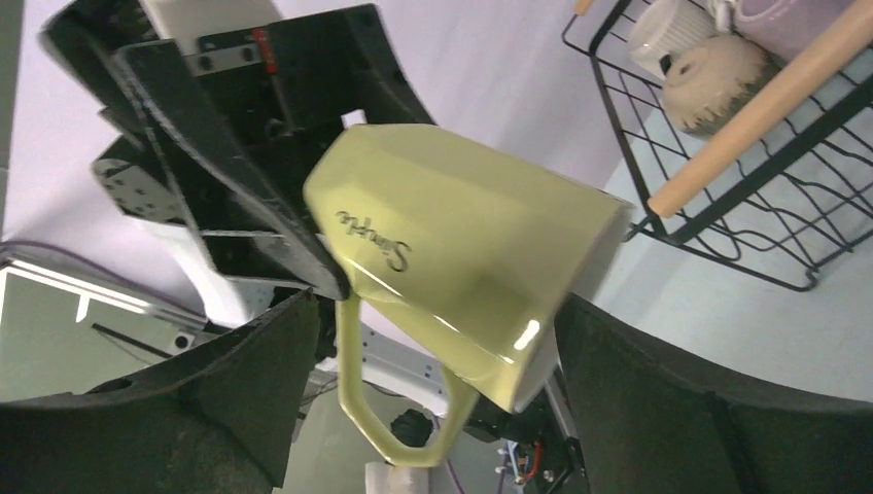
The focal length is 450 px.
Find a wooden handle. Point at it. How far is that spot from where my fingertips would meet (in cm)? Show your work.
Where the fingertips would meet: at (435, 297), depth ~ 14.9 cm
Wooden handle: at (846, 36), depth ~ 20.9 cm
Forward = object depth - fingertip depth = 20.9 - 14.9 = 6.0 cm
Right of the fingertips ~ 19.4 cm
Down from the fingertips ~ -11.7 cm
Total distance = sqrt(forward**2 + right**2 + down**2) = sqrt(6.0**2 + 19.4**2 + (-11.7)**2) = 23.4 cm
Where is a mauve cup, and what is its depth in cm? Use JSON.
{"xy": [783, 25], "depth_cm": 39.0}
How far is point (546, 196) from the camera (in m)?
0.130
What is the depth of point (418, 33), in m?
0.696
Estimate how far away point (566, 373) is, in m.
0.132
